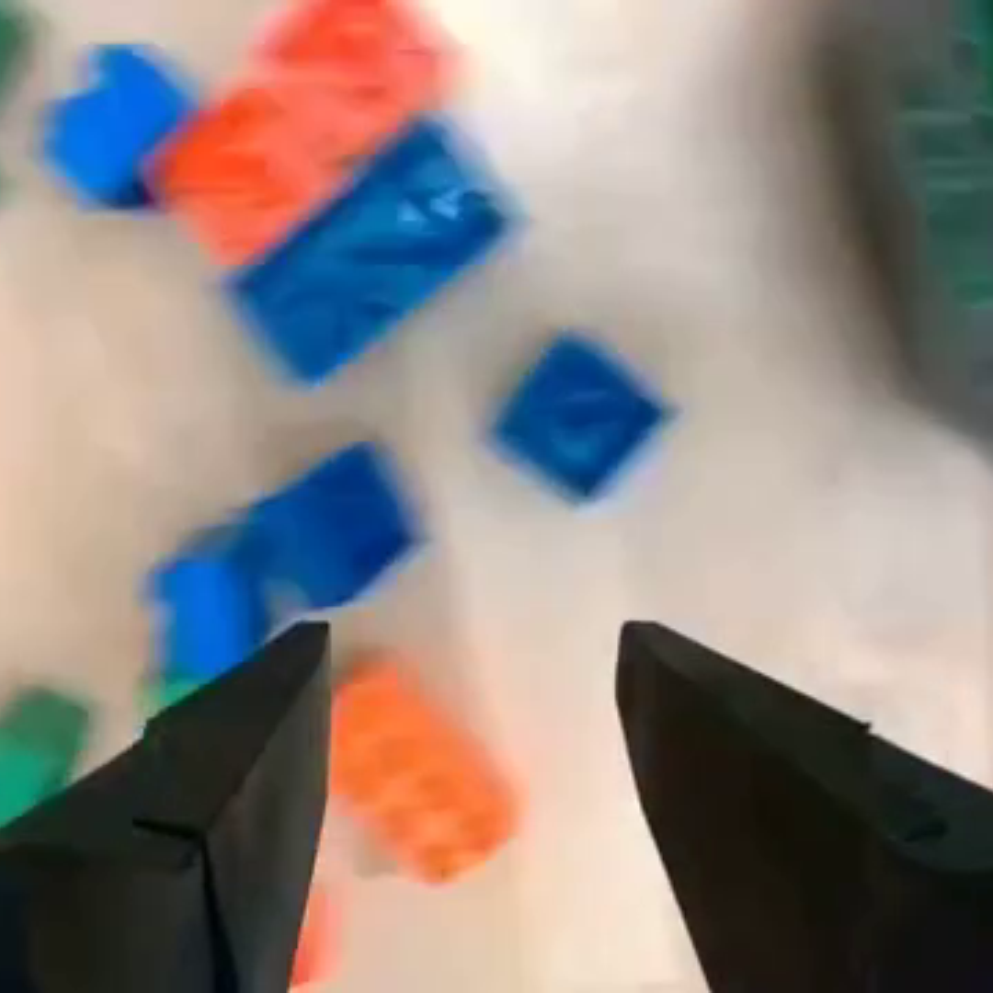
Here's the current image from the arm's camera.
In the unaltered camera image, is the small green block at column 31, row 746 to the left or right of the gripper?
Answer: Left.
Where would you grab the small green block at column 31, row 746, its right or left side, to pull it out toward the nearest side edge of the image?
Answer: Left.
